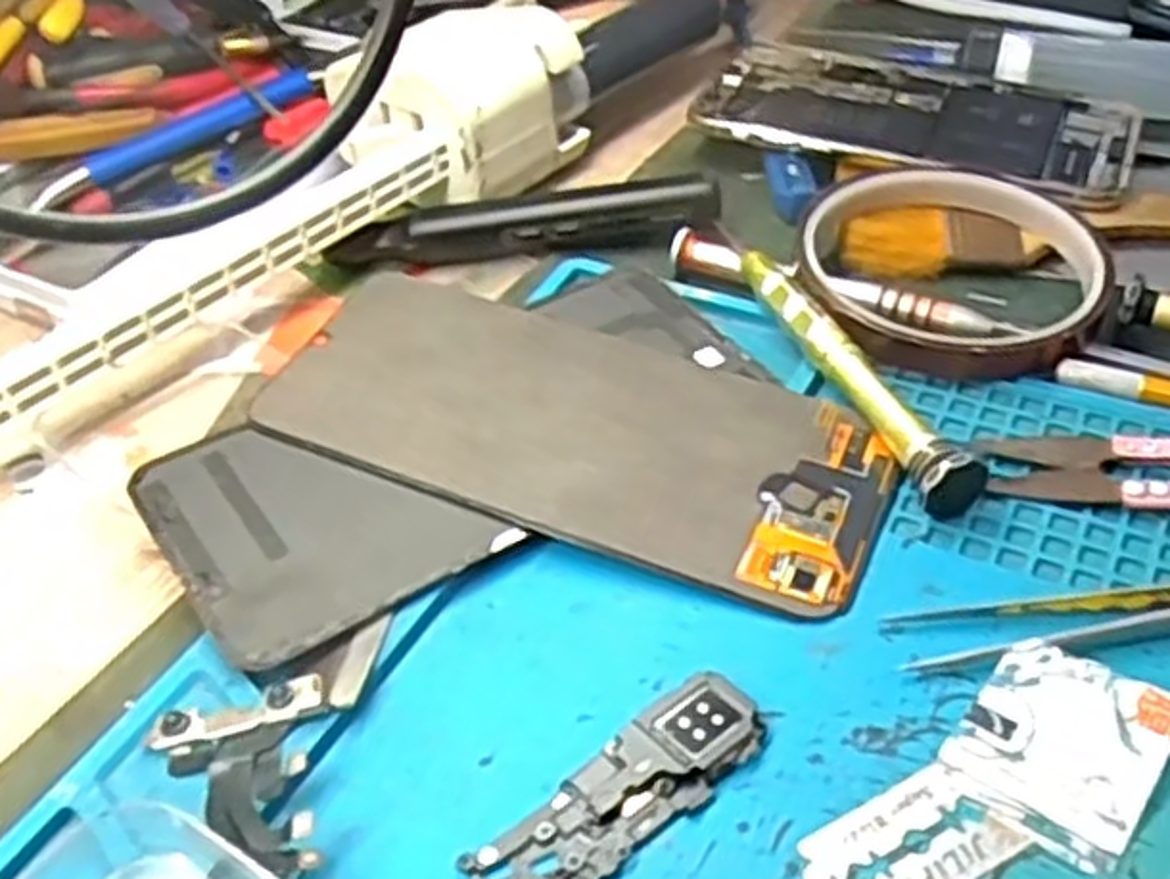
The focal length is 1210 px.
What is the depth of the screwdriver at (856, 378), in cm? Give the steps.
Edge pixels: (717, 229), (985, 487)
Real size across the view ≈ 9.7 cm
Size in the image = √((985 − 717)² + (487 − 229)²) = 372 px
Depth = focal length × real size ÷ size in the image = 1210 × 9.7 ÷ 372 = 31.6 cm
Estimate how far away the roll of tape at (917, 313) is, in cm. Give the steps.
Edge pixels: (799, 273), (1115, 273)
Real size across the view ≈ 9.0 cm
Size in the image = 1115 − 799 = 316 px
Depth = focal length × real size ÷ size in the image = 1210 × 9.0 ÷ 316 = 34.5 cm
